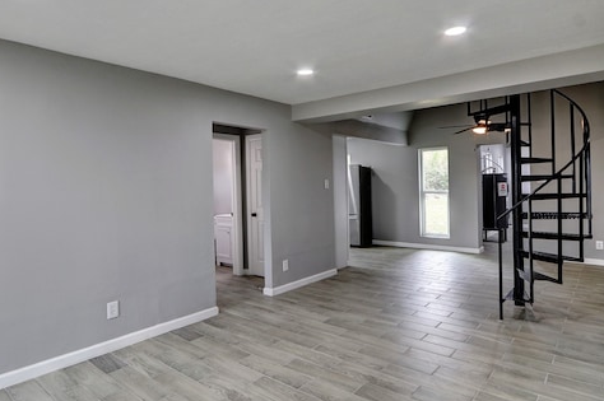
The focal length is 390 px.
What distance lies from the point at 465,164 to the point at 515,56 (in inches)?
181

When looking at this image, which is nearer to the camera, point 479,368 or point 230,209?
point 479,368

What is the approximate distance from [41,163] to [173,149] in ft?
3.79

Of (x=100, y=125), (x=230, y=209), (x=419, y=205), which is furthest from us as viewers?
(x=419, y=205)

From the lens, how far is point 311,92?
438cm

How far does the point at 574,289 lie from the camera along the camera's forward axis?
4.94m

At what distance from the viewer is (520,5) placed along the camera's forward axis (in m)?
2.32

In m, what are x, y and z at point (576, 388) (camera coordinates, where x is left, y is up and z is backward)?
(-1.79, -1.22, -2.62)

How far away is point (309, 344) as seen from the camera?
3382 mm

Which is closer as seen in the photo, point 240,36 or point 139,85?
point 240,36

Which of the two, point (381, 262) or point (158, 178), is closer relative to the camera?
point (158, 178)

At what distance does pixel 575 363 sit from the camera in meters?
2.98

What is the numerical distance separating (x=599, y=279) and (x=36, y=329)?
6507 millimetres

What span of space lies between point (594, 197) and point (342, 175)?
13.0 feet

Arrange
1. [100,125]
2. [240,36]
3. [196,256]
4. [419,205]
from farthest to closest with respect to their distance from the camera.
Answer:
[419,205]
[196,256]
[100,125]
[240,36]

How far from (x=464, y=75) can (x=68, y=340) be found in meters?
4.12

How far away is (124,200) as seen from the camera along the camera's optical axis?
3.33 m

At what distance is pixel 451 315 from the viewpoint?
4066 mm

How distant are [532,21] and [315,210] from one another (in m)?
3.54

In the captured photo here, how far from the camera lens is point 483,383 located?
8.83 feet

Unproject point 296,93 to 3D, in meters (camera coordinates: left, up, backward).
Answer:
(0.07, 1.24, -4.43)

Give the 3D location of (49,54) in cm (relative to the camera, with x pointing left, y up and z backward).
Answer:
(194, 112, -286)

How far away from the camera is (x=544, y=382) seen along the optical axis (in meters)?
2.70
